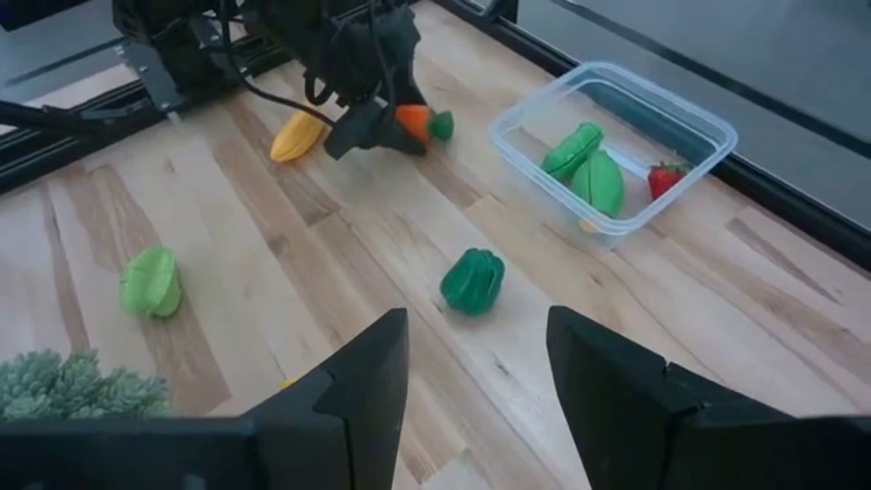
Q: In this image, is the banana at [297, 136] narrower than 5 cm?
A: yes
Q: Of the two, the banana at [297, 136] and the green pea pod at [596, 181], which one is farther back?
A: the banana
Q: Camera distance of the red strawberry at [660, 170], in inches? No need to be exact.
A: approximately 16 in
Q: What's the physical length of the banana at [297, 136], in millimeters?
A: approximately 68 mm
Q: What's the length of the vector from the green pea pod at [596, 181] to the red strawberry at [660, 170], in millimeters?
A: approximately 75 mm
